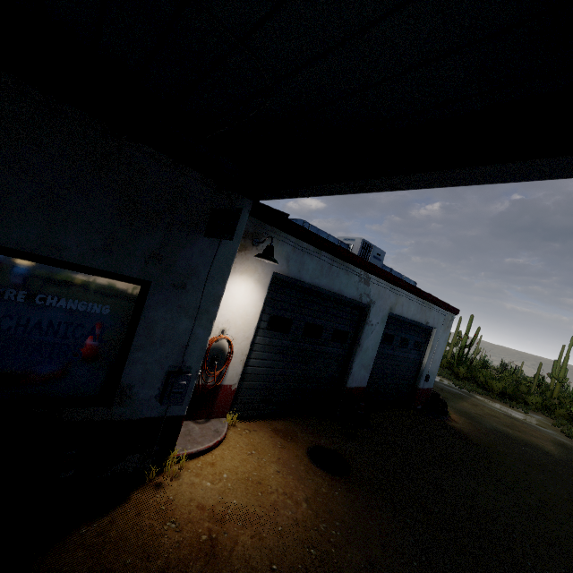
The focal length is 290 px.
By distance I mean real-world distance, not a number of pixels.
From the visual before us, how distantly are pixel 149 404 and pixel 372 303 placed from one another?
6102mm

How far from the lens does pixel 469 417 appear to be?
13.7m

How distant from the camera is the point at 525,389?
40250mm

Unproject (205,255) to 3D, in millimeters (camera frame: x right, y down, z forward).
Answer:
(-1088, -415, 3846)

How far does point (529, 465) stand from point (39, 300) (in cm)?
1380

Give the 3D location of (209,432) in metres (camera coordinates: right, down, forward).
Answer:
(-1.35, 2.55, 4.99)

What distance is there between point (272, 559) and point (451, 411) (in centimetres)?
1338

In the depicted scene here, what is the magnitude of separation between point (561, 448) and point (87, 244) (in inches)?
794

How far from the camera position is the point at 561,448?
1336 cm

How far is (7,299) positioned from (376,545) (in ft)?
17.5

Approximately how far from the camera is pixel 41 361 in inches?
119

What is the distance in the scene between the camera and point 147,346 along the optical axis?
360 centimetres

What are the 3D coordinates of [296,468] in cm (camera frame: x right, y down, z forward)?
(18, 322, 507)

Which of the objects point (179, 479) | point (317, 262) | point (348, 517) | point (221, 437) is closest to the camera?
point (179, 479)

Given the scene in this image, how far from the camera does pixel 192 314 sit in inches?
153

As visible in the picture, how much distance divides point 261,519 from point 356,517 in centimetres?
160

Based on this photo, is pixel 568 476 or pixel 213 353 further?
pixel 568 476

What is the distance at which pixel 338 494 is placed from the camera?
187 inches

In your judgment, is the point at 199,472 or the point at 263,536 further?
the point at 199,472

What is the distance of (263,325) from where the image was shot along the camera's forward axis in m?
6.03

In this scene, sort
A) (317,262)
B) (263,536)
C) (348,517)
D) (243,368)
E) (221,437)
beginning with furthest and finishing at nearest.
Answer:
(317,262), (243,368), (221,437), (348,517), (263,536)

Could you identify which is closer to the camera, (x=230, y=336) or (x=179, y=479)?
(x=179, y=479)

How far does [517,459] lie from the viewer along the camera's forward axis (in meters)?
9.70
